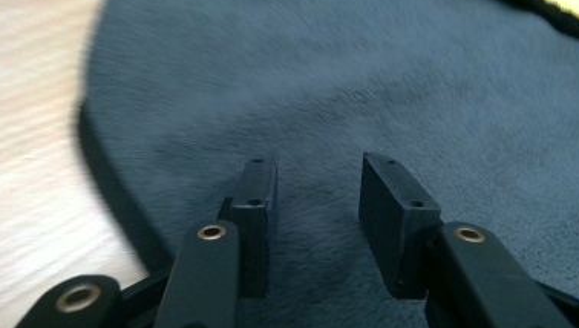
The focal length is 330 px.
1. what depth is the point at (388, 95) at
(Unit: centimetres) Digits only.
13.7
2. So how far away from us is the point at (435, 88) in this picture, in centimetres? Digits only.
14.5
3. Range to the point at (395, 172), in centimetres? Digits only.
8.8
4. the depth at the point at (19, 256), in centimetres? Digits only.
10.3
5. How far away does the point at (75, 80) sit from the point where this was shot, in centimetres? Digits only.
13.3
